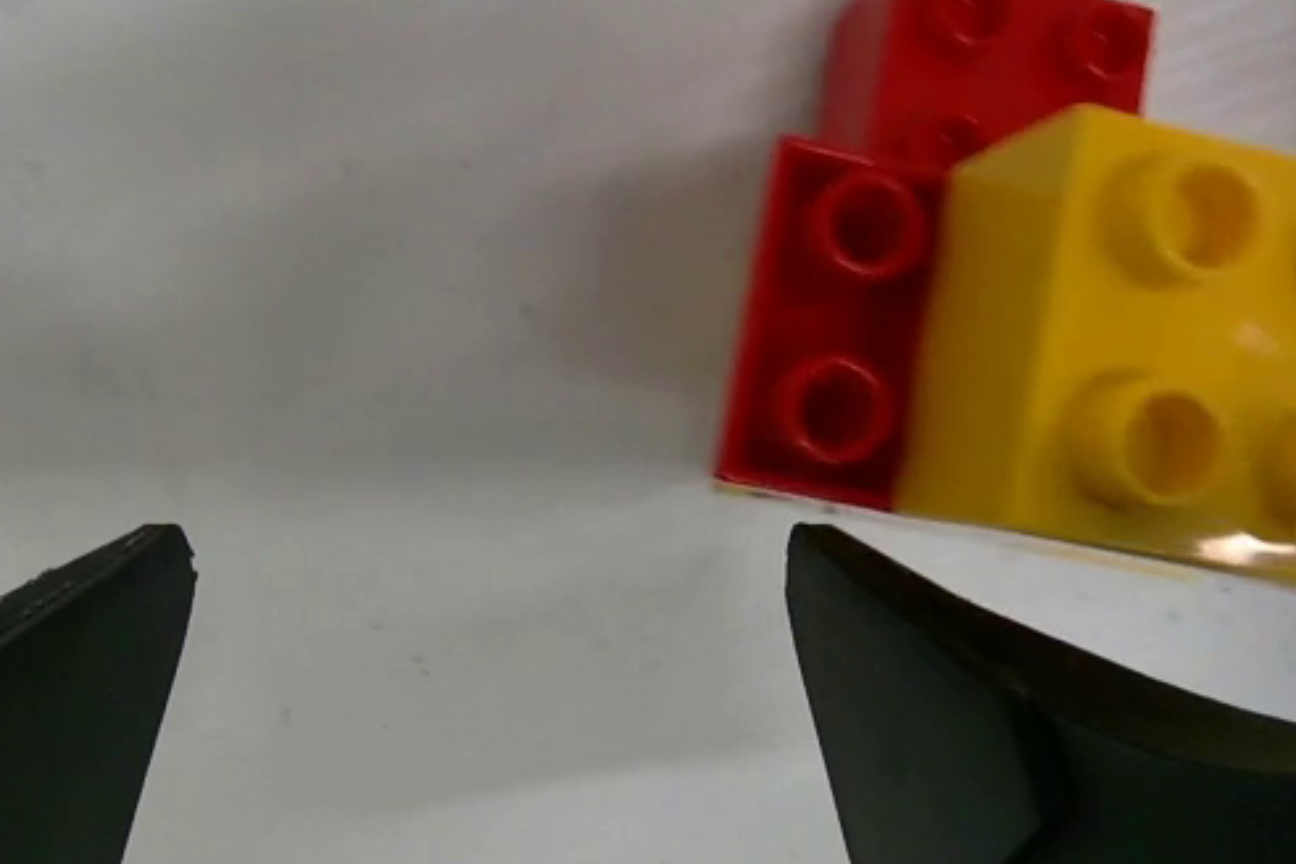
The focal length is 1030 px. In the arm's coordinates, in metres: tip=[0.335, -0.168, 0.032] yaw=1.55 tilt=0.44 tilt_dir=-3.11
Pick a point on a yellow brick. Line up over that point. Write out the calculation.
Yellow brick: pixel (1136, 385)
Going straight down, the gripper lands at: (487, 486)
Gap right in the image ≈ 0.055 m
Gap up in the image ≈ 0.048 m
Image right, in the arm's axes = (cos(yaw), sin(yaw)) = (cos(1.55), sin(1.55)) = (0.021, 1.000)
Image up, in the arm's axes = (-sin(yaw), cos(yaw)) = (-1.000, 0.021)
Move = gap right × image right + gap up × image up = 0.055 × (0.021, 1.000) + 0.048 × (-1.000, 0.021) = (-0.047, 0.056) m
Goal = tip + move = (0.335, -0.168) + (-0.047, 0.056) = (0.288, -0.112) m
Length of the move = √((-0.047)² + 0.056²) = 0.073 m
Lined up before moving (within 0.02 m)? 0.073 ≥ 0.02, so no
